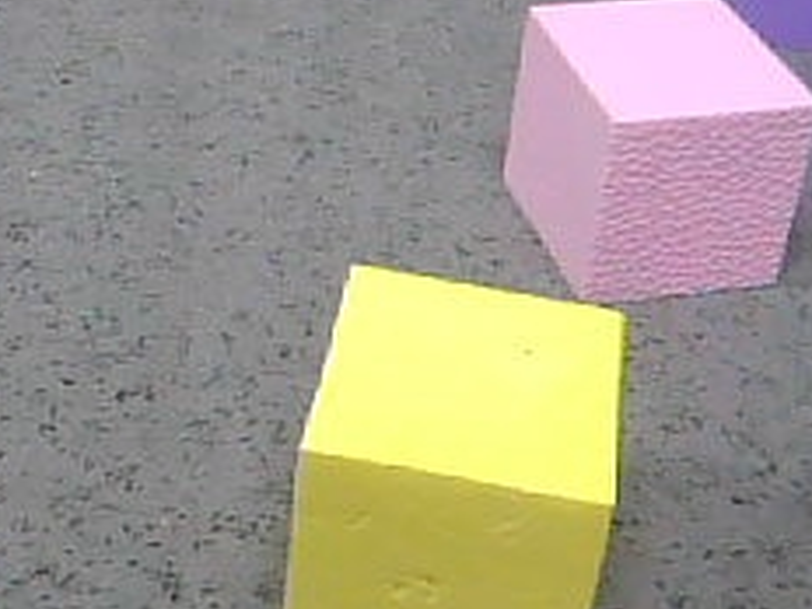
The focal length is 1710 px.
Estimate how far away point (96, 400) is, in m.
0.421
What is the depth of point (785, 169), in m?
0.461
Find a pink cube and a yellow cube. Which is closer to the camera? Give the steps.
Pink cube: pixel (659, 145), depth ≈ 44.5 cm
Yellow cube: pixel (463, 439), depth ≈ 33.0 cm
Depths: 33.0 < 44.5
Closer: yellow cube
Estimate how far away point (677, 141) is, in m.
0.445
